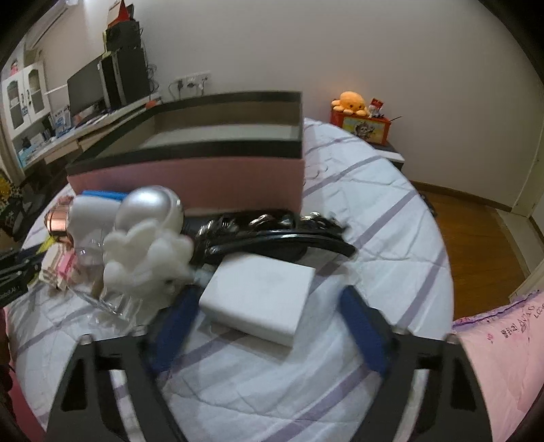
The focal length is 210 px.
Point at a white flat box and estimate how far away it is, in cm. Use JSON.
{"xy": [262, 294], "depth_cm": 9.1}
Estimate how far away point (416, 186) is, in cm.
135.0
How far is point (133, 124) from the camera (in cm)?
26.0
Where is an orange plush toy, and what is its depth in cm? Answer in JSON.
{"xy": [352, 102], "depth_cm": 85.1}
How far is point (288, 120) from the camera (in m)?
0.297
